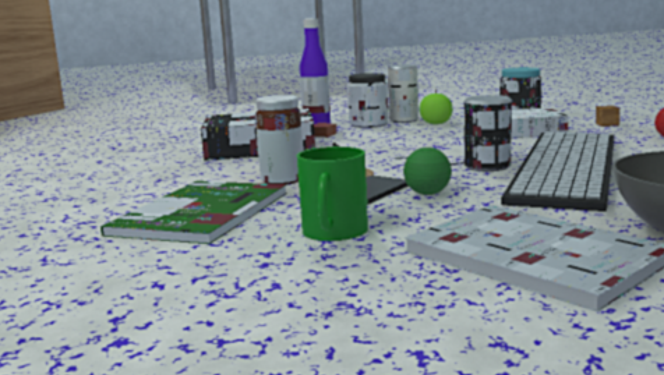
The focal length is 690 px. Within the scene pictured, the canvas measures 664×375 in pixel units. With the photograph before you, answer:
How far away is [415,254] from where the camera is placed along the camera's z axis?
734 millimetres

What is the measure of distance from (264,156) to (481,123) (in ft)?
1.08

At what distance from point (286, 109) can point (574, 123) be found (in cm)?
68.6

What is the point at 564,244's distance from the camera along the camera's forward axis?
0.69 meters

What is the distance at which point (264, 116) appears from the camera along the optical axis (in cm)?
101.9

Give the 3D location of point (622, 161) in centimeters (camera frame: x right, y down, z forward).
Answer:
(34.6, -3.1, 80.3)

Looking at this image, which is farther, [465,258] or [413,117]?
[413,117]

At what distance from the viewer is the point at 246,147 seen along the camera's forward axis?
4.064 feet

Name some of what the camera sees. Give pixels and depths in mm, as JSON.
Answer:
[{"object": "ball", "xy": [427, 170], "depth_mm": 913}, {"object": "can", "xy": [487, 133], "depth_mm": 1036}, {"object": "jar", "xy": [367, 101], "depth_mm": 1449}, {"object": "keyboard", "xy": [564, 173], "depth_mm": 957}]

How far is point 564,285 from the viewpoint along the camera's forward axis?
1.962 ft

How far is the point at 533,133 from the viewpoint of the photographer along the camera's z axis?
1290mm

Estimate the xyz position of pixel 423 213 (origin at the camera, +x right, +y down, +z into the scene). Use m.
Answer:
(0.116, 0.034, 0.871)

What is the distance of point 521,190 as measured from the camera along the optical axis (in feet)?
2.91

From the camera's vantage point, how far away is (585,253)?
666 millimetres

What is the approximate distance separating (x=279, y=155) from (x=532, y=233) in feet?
1.41

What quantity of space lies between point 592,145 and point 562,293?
585mm
